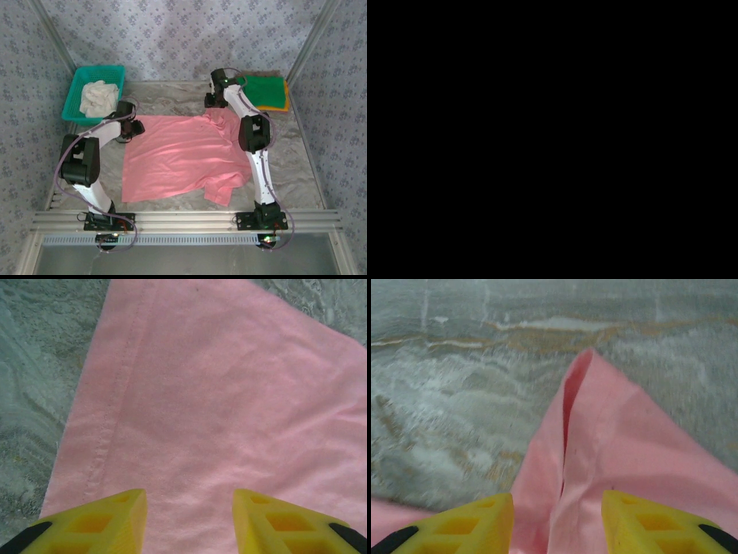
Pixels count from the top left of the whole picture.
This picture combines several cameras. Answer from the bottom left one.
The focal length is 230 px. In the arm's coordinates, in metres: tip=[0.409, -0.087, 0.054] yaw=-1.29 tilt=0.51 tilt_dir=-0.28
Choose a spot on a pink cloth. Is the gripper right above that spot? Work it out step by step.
Pink cloth: pixel (218, 410)
Going straight down, the gripper lands at: (171, 477)
Offset right in the image ~ 0.029 m
Offset up in the image ~ 0.038 m
Image right, in the arm's axes = (cos(yaw), sin(yaw)) = (cos(-1.29), sin(-1.29)) = (0.277, -0.961)
Image up, in the arm's axes = (-sin(yaw), cos(yaw)) = (0.961, 0.277)
Move = offset right * image right + offset up * image up = 0.029 * (0.277, -0.961) + 0.038 * (0.961, 0.277) = (0.045, -0.017) m
Target = tip + move = (0.409, -0.087) + (0.045, -0.017) = (0.454, -0.104) m
Distance to move = sqrt(0.045**2 + (-0.017)**2) = 0.048 m
Lined up (within 0.02 m)? 0.048 >= 0.02, so no
